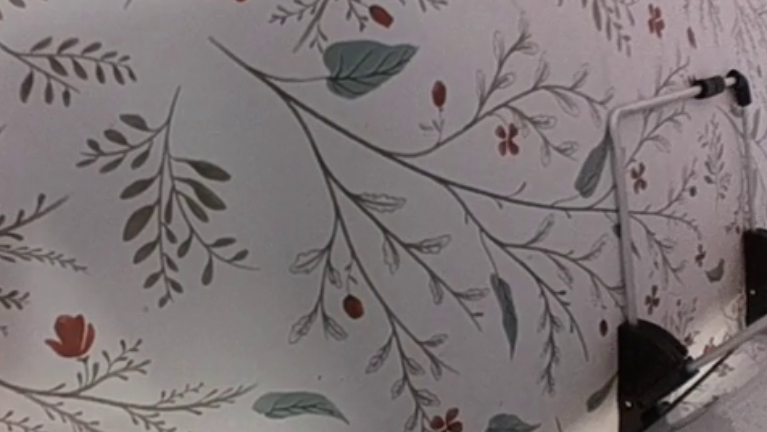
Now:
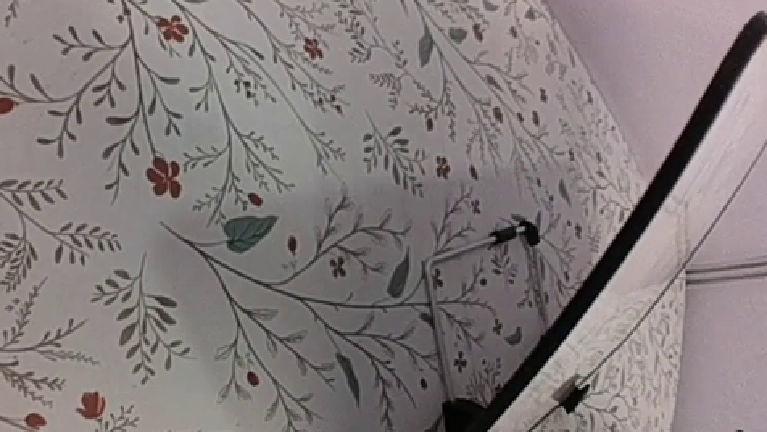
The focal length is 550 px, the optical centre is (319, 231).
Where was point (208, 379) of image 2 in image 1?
[277, 304]
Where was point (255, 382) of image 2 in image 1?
[356, 313]
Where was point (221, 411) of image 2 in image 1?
[294, 357]
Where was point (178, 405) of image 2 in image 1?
[220, 343]
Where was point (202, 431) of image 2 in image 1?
[258, 385]
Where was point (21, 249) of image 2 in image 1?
out of view
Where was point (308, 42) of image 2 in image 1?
out of view
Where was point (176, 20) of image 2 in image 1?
out of view
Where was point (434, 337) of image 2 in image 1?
[626, 262]
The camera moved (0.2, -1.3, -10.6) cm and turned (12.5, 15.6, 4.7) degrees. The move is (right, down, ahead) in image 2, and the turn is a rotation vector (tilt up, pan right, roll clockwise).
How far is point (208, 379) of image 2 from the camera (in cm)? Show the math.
Match in image 1: (277, 304)
Lens distortion: small
Without the rotation = (277, 304) rotated by (-12.5, -15.6, -4.7) degrees = (124, 452)
Parallax in x = 124 - 208 = -84 px
Pixels from centre = 124 - 319 = -195 px
Depth = (focal length * move right - pixels from centre * move ahead) / parallax = (550 * 0.2 - (-195) * (-10.6)) / (-84) = (110 - 2067) / (-84) = -1957 / (-84) = 23.3 cm
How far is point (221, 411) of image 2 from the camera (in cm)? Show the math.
Match in image 1: (294, 357)
Lens distortion: too large to triangulate
Estimated depth ≈ 24.4 cm
